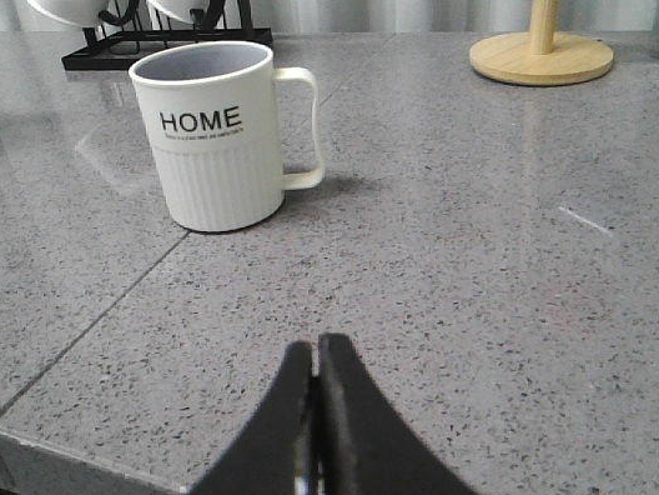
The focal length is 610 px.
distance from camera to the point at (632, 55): 59.4 centimeters
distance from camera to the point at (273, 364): 27.5 centimeters
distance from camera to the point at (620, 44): 62.3 centimeters
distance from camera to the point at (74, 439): 24.7 centimeters
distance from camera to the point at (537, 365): 26.4 centimeters
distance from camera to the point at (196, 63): 36.9 centimeters
